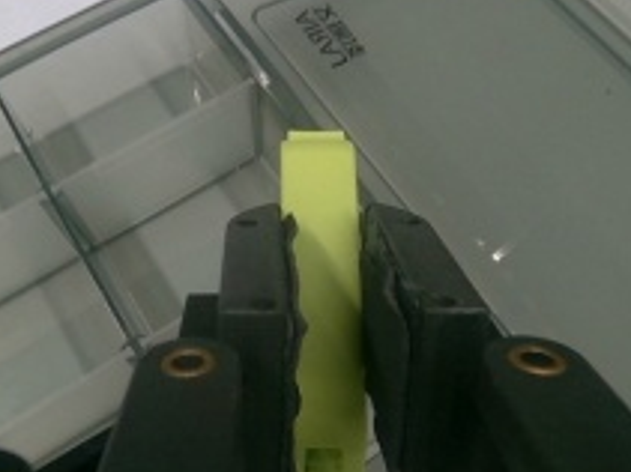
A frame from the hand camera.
### Guess how far the lid at <545, 144> is from the lens. Measure in centimetres.
21.9 centimetres

### Which one is farther, camera-wise: pixel <557, 144> or pixel <471, 431>?
pixel <557, 144>

### How far off is pixel <106, 213> from whoever took this picture in centimetres?
18.5 centimetres

### Pixel <79, 123> — depth in centimetres?
21.5 centimetres

### Can you measure pixel <471, 431> to the lid at <545, 144> in centimetres?
16.2 centimetres

### Could you estimate how far pixel <165, 407> is from the camera in centimetres?
6.1 centimetres

### In terms of distance to the camera, which is greater: pixel <384, 171> or pixel <351, 359>?
pixel <384, 171>

